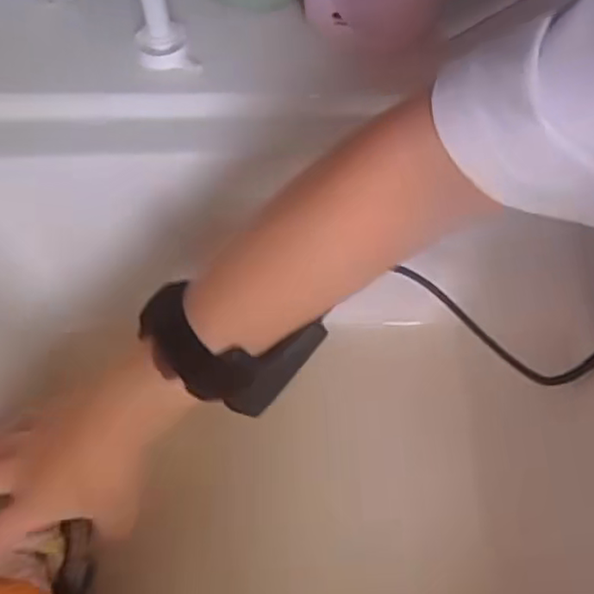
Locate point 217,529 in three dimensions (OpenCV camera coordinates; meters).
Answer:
(-0.053, 0.154, 0.477)

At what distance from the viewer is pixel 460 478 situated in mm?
491

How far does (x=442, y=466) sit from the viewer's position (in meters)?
0.49

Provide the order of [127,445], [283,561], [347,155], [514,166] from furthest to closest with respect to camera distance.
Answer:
[283,561], [127,445], [347,155], [514,166]

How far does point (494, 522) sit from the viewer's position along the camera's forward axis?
1.573 feet

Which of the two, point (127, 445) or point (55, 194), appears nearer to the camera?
point (127, 445)

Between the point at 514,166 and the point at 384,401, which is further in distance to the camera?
the point at 384,401

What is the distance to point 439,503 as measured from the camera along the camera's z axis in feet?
1.61

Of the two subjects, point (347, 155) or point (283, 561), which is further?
point (283, 561)

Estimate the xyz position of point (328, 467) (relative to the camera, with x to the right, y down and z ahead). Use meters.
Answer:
(0.024, 0.120, 0.498)

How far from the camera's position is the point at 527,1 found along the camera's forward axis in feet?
1.41

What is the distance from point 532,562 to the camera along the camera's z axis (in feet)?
1.54

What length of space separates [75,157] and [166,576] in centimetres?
27.9

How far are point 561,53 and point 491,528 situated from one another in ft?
1.22

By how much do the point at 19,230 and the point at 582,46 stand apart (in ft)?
1.20

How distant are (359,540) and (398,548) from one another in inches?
1.10

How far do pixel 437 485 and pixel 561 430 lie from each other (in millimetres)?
99

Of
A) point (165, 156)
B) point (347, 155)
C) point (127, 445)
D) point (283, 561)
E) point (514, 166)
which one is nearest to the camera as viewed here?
point (514, 166)

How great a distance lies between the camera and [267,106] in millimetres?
393

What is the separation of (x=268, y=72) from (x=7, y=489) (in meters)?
0.29

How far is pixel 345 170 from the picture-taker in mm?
268

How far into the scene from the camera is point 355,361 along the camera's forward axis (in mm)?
499

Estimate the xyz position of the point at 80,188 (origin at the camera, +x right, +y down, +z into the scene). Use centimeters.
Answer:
(-13.8, -7.2, 40.6)
